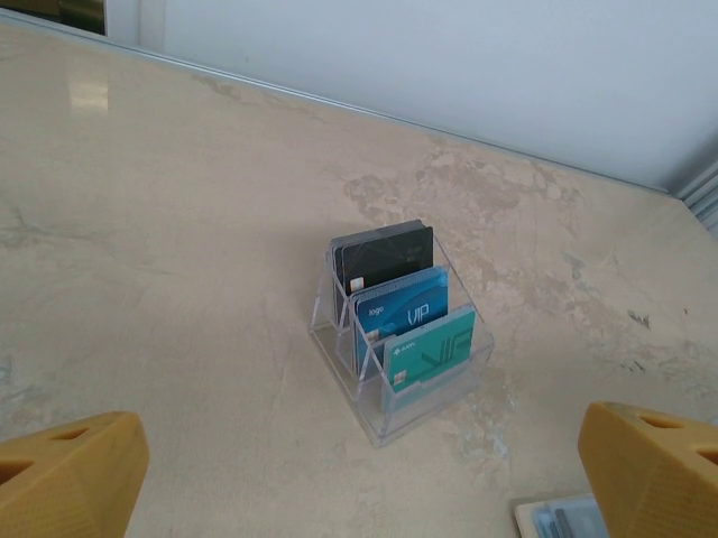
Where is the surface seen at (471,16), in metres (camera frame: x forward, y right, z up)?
(0.562, 0.152, 0.324)

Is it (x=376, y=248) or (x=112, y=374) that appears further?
(x=376, y=248)

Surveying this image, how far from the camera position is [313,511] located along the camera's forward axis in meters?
0.249

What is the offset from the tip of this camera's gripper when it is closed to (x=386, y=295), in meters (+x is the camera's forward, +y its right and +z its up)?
(0.196, 0.020, 0.015)

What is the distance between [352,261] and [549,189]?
0.429m

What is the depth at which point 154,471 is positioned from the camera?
0.232 meters

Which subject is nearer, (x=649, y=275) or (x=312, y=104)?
(x=312, y=104)

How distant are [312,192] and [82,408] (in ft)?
0.853

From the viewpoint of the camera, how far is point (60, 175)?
0.327 m

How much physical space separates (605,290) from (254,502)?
0.443 meters

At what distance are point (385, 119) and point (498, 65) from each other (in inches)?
7.98

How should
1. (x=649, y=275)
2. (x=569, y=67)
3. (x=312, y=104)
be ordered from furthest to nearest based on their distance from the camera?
(x=569, y=67) → (x=649, y=275) → (x=312, y=104)

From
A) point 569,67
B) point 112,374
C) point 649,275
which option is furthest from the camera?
point 569,67

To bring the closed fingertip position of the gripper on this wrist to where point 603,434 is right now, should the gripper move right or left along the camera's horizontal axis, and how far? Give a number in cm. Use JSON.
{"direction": "right", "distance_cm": 4.9}

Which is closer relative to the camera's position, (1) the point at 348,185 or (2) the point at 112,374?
(2) the point at 112,374

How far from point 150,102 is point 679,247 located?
728mm

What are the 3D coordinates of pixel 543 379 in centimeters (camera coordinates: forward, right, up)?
(37.8, 16.4, -9.8)

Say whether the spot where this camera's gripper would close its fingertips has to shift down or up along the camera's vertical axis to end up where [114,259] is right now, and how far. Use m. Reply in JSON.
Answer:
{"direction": "up", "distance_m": 0.039}

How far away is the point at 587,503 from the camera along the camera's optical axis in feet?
1.019

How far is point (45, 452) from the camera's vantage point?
73 millimetres

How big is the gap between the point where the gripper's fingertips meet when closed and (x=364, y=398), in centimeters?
21.0

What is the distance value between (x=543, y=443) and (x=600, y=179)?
51.4cm

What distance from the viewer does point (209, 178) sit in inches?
15.02

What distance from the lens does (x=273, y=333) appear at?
12.21 inches

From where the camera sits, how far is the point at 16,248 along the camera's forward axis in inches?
11.03

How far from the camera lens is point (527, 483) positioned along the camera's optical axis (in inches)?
12.18

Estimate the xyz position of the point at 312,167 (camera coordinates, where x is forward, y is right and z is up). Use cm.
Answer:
(44.4, -4.3, 10.0)
